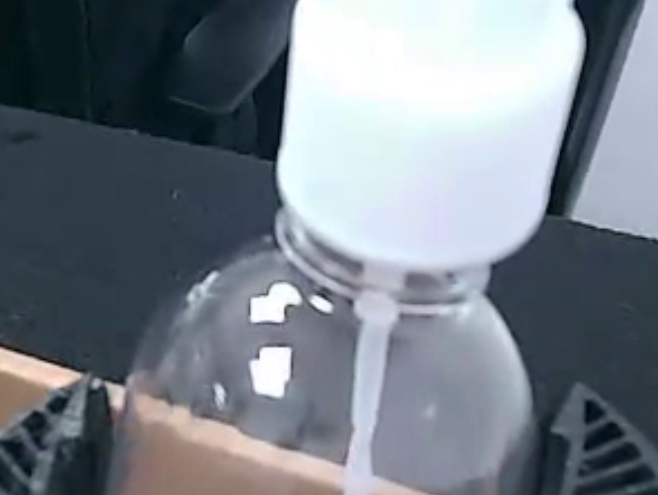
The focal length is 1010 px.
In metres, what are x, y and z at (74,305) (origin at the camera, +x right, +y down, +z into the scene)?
(-0.060, 0.014, 0.237)

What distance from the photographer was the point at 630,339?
0.267 m

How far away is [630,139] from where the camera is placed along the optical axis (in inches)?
61.19

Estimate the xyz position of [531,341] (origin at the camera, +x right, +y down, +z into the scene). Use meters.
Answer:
(0.050, 0.023, 0.260)

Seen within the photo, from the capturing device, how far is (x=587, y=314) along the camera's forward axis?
0.896 feet

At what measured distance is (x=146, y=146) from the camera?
294mm

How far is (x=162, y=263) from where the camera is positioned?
0.256 metres

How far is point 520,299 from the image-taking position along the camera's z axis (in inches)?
10.78

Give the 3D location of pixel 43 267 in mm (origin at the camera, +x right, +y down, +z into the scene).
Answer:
(-70, 5, 246)

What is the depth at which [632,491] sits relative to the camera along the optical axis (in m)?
0.106

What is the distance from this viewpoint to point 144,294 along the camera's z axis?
0.245 metres

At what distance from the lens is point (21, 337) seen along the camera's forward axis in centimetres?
22.5
